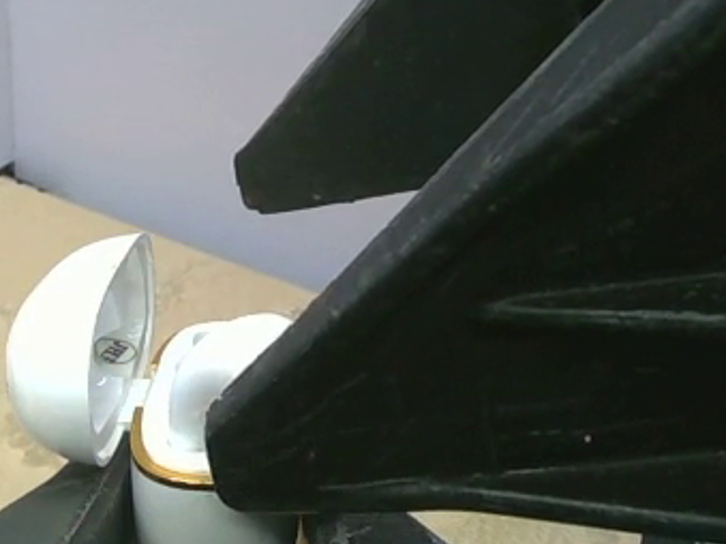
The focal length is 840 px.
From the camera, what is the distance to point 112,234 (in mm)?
789

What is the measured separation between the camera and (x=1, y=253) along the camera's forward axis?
72.2 cm

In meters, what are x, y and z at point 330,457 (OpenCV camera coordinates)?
(-0.004, 0.020, 0.091)

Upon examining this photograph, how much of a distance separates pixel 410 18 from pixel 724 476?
4.18 inches

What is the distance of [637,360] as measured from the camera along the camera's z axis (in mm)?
85

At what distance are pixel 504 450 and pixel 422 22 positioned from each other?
0.099 meters

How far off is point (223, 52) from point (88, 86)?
0.169m

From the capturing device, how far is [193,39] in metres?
0.757

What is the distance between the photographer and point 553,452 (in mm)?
90

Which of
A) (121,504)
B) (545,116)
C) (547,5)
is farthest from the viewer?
(547,5)

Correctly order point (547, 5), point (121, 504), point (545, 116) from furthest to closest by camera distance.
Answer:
point (547, 5)
point (121, 504)
point (545, 116)

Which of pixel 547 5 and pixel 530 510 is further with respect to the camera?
pixel 547 5

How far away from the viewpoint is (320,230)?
78.7 centimetres

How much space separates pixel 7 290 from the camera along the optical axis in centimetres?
67.5

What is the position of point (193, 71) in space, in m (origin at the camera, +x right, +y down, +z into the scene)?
(-0.158, -0.186, 0.771)

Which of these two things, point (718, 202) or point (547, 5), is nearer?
point (718, 202)

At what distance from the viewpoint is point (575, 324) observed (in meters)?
0.081

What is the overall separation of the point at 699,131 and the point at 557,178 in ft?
0.038

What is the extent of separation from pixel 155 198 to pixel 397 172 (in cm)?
70.8

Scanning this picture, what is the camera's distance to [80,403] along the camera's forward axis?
94mm

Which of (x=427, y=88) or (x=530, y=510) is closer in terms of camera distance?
(x=530, y=510)

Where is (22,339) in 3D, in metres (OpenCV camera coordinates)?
(-0.042, 0.008, 0.098)

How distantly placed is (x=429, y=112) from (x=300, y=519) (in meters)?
0.093
